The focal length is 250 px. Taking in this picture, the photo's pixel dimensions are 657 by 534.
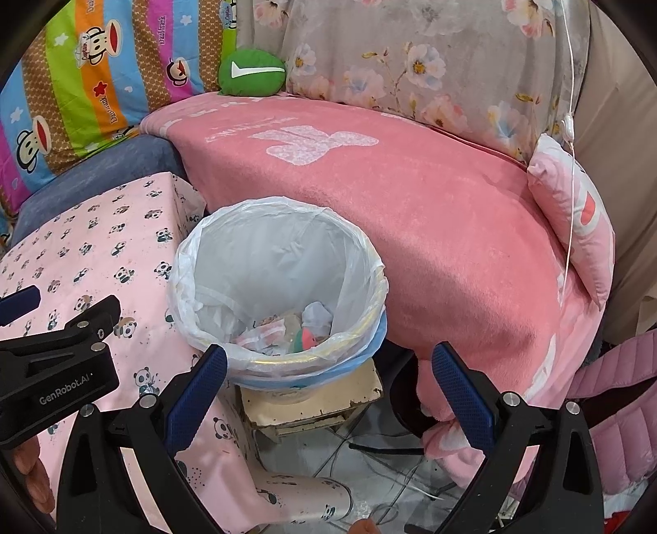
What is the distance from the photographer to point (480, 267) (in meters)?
0.292

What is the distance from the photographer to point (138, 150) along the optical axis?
24.61 inches

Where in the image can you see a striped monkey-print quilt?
(95, 74)

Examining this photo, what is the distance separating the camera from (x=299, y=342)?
0.359 metres

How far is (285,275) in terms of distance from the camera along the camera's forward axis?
450mm

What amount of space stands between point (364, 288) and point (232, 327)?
244mm

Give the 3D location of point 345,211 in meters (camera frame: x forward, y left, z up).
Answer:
(0.353, -0.022, 0.092)

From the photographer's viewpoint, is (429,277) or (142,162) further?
(142,162)

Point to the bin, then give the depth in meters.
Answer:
(283,230), 0.391 meters

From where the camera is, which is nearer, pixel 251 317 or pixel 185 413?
pixel 185 413

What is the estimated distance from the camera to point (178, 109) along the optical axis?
0.776m

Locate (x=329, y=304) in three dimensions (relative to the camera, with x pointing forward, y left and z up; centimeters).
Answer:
(44.9, 0.1, -5.0)

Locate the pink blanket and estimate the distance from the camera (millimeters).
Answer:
(411,206), 366 millimeters

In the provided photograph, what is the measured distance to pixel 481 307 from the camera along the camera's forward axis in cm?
27.2

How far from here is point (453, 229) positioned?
0.338 metres

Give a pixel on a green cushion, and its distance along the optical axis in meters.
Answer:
(251, 73), 0.916 meters

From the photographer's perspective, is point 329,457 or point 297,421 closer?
point 297,421

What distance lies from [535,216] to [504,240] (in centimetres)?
20.2

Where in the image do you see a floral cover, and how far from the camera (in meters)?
(411, 66), 0.640 meters

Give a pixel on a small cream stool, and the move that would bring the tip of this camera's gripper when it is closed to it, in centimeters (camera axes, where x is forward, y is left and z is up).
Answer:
(320, 399), offset (30.0, 1.8, -18.8)

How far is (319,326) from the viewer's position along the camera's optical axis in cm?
43.0

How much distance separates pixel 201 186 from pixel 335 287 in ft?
1.645

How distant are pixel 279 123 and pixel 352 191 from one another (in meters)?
0.417
